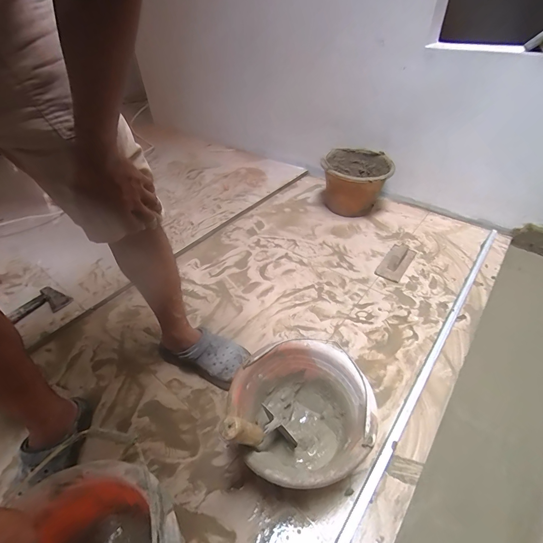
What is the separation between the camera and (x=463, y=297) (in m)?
0.939

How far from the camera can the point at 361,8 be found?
111.4 cm

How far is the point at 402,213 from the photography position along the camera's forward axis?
4.237ft

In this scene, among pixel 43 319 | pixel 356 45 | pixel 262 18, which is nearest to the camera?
pixel 43 319

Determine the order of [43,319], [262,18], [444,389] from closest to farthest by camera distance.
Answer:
[444,389] → [43,319] → [262,18]

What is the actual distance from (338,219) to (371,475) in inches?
34.84

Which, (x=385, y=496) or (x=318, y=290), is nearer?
(x=385, y=496)

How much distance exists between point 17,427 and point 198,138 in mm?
1536

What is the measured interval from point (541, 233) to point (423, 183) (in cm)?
45.6

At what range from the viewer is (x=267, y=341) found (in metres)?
0.840

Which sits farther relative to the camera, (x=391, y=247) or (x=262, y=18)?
(x=262, y=18)

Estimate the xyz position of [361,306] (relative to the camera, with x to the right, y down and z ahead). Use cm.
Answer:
(26.8, 10.5, 92.7)

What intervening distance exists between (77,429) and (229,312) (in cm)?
43.9

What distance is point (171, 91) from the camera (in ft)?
5.697

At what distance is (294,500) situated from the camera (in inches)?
22.78

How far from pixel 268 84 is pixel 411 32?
0.755 meters

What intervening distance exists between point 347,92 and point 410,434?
128.3 cm

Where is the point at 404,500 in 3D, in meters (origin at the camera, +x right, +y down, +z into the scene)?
(0.245, 0.423, 0.576)

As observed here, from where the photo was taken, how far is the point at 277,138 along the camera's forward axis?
1619mm

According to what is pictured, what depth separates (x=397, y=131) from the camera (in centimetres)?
122.4

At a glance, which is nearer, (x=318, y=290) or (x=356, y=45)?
(x=318, y=290)

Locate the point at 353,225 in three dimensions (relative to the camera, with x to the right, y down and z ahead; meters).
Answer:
(0.318, -0.180, 1.212)

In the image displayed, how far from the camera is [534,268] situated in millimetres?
1088
